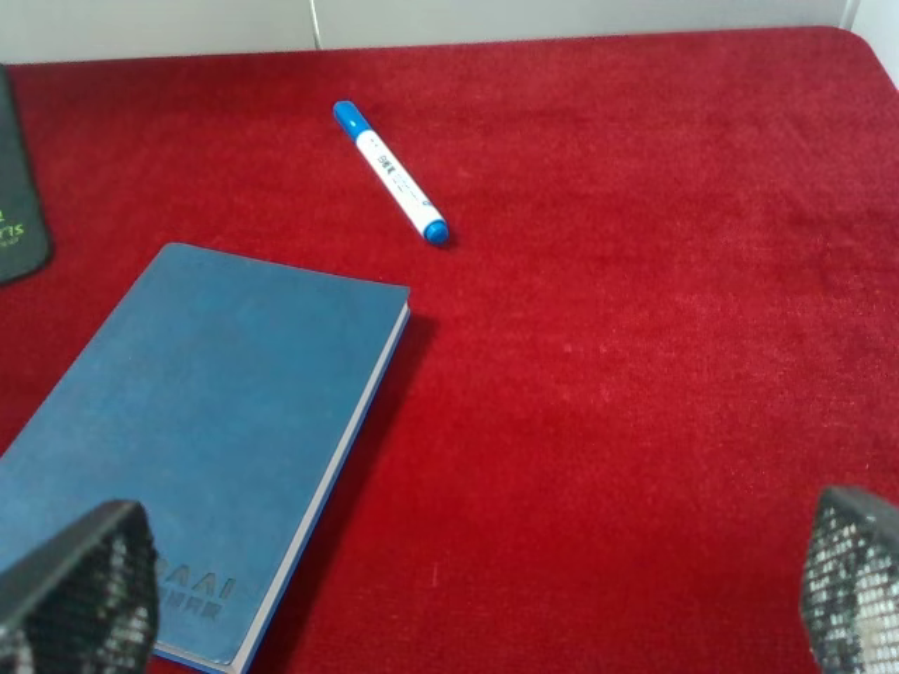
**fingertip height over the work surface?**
0.245 meters

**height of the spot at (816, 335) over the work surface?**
0.000 meters

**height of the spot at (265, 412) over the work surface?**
0.018 meters

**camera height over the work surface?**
0.357 meters

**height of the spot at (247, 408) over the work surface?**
0.018 meters

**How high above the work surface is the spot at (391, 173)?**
0.016 meters

